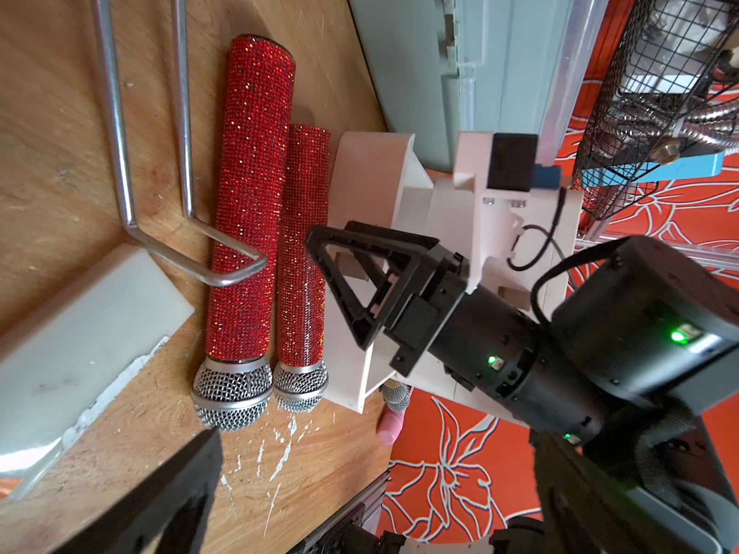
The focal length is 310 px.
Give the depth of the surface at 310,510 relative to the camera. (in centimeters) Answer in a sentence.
The camera is 43.1 centimetres from the surface at 310,510.
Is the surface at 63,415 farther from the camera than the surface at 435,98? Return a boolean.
False
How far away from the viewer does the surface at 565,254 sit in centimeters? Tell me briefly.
About 30.7 centimetres.
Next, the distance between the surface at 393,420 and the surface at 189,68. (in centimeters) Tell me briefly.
Straight line: 64.1 centimetres.
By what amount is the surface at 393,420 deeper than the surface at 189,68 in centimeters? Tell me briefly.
About 48.4 centimetres further away.
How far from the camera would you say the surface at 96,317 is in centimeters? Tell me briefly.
Maybe 14.2 centimetres.
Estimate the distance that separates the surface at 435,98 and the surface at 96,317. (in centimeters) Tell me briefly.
Around 33.1 centimetres.
